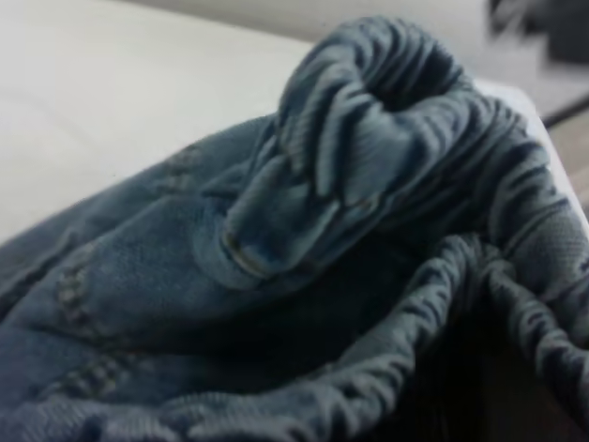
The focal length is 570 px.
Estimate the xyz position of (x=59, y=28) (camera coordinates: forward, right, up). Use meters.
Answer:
(0.382, -0.153, 0.126)

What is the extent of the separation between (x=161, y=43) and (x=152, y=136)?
8.6cm

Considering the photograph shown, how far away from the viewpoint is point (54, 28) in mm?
380

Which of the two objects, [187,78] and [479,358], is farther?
[187,78]

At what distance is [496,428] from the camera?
0.080 metres

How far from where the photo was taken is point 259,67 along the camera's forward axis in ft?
1.585

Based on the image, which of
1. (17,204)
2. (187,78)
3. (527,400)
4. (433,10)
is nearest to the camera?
(527,400)

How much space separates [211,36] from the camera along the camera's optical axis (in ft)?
1.531

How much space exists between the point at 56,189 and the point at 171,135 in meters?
0.091

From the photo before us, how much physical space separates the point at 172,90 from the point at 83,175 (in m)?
0.103

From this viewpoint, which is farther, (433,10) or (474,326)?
(433,10)

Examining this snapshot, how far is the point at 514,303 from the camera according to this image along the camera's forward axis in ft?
0.331

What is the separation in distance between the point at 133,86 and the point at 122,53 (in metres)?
0.027

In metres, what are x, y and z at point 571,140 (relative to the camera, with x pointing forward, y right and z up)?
(0.792, 0.380, 0.111)

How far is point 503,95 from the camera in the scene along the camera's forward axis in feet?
2.395

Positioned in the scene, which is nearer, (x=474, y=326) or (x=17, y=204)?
(x=474, y=326)

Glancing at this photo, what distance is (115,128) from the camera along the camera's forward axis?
1.224 feet

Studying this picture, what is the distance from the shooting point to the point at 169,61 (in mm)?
426

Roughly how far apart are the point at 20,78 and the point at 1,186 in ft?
0.247

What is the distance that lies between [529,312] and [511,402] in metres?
0.019

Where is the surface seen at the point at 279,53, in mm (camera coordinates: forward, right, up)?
(508, -14, 147)

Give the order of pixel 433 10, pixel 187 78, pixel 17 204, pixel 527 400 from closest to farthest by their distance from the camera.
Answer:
pixel 527 400
pixel 17 204
pixel 187 78
pixel 433 10

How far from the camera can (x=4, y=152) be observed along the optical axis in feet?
1.059
